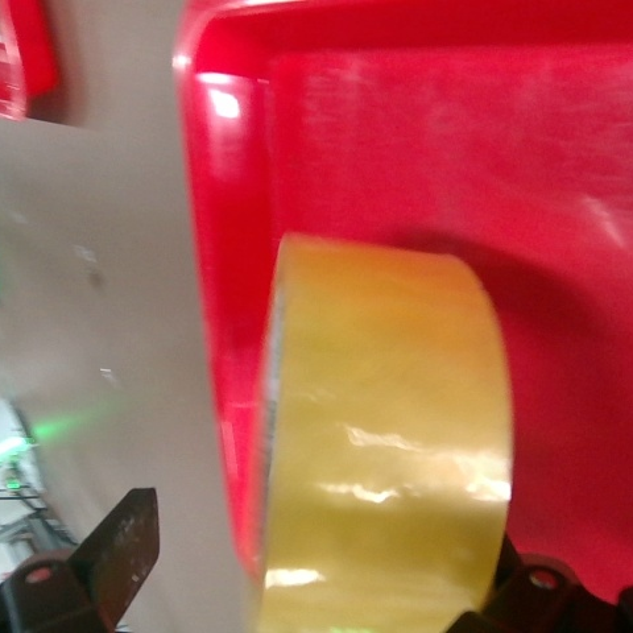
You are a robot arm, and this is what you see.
The side offset from the fingertips to the red tray at (570, 145) works out to 0.070 metres right.
The side offset from the fingertips to the tape at (388, 427) works out to 0.019 metres right.
